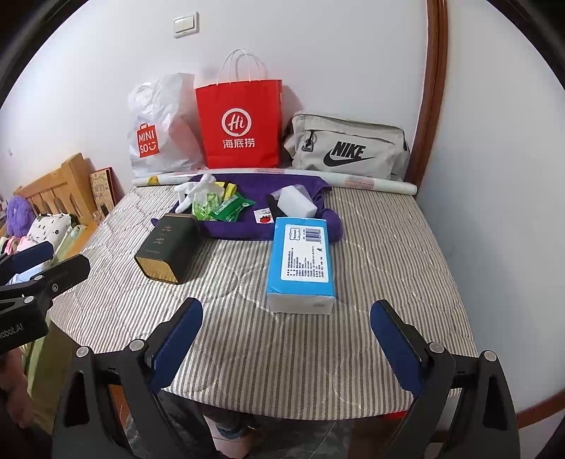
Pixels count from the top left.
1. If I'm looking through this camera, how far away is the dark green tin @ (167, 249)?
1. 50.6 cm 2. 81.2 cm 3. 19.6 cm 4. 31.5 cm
4
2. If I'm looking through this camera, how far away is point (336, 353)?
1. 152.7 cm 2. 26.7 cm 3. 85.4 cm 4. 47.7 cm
2
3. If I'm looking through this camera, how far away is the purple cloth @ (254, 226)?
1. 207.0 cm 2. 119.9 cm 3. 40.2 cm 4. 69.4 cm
3
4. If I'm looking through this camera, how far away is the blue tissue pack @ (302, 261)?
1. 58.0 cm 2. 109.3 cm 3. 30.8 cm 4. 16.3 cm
3
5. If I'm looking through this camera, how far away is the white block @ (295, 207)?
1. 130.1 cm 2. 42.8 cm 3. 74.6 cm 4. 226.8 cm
2
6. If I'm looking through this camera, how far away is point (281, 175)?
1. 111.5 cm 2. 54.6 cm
2
